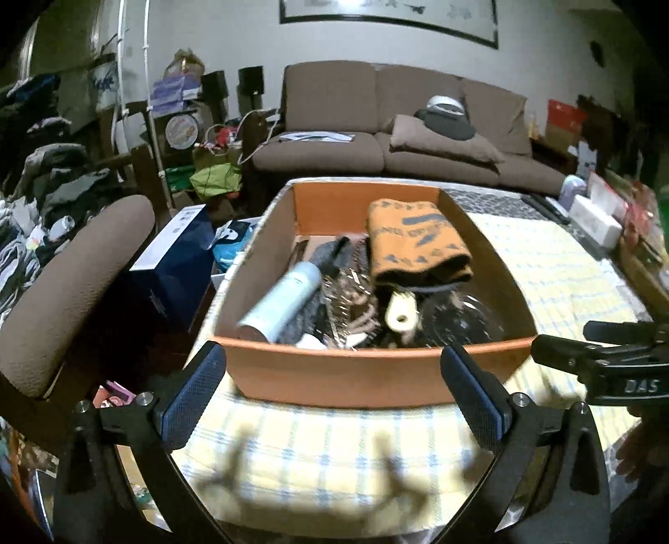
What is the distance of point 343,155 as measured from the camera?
1.045m

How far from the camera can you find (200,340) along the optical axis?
0.253m

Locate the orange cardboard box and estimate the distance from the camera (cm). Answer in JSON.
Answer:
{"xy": [335, 377], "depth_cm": 16.1}

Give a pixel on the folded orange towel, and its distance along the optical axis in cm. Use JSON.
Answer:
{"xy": [414, 243], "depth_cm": 26.6}

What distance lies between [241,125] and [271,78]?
751 millimetres

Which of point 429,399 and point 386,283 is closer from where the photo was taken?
point 429,399

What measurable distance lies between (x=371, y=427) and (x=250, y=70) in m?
1.914

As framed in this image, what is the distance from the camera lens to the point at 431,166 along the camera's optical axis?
1.022 meters

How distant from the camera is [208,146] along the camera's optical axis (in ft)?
3.684

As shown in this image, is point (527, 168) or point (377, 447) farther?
point (527, 168)

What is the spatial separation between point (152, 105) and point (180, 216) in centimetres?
113.1

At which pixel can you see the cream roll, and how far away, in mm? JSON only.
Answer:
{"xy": [402, 318], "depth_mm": 228}

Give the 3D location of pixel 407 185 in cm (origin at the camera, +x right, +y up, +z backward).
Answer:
(11.5, 13.0, -36.8)

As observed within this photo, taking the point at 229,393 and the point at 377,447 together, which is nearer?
the point at 377,447

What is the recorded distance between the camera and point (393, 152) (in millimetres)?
1044

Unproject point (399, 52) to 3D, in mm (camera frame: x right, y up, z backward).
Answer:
(472, 1527, -1293)

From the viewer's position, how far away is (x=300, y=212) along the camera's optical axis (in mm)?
402

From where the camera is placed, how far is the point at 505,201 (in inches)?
23.36

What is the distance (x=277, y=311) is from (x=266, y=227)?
0.111 meters

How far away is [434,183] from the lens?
2.164ft

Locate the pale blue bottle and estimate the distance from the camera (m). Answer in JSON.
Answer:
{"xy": [282, 299], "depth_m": 0.221}
